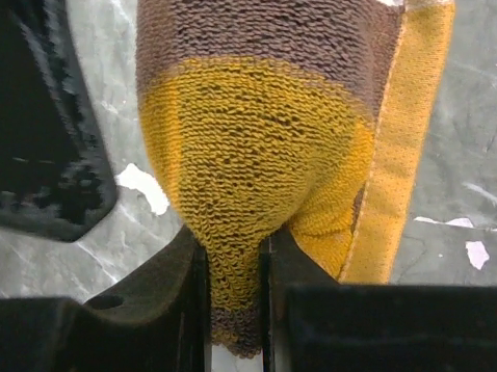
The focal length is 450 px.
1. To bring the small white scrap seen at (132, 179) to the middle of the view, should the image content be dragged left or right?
right
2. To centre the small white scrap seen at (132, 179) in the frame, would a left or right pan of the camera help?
left
